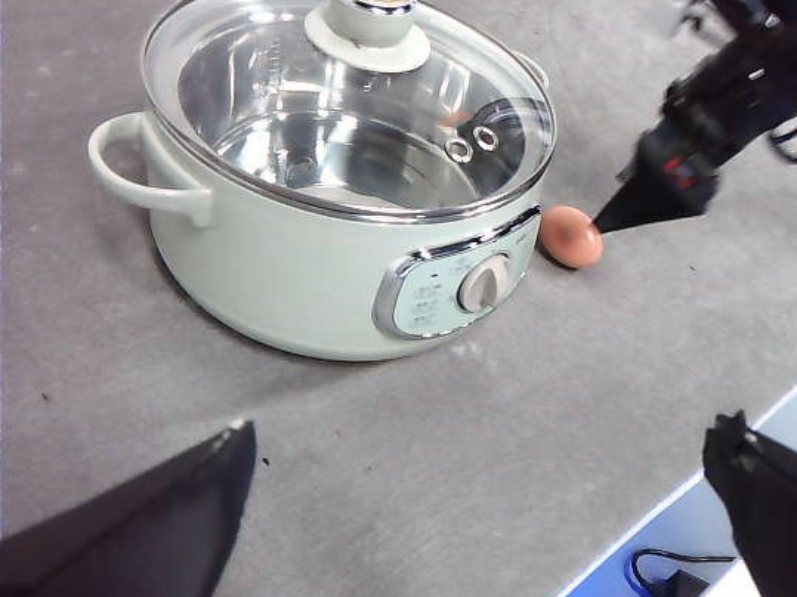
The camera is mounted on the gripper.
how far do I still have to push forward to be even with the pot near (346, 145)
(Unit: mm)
391 millimetres

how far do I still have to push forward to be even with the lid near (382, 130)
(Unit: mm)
378 millimetres

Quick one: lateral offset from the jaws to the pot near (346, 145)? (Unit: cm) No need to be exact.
10 centimetres to the left

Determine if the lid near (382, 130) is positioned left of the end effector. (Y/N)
Y

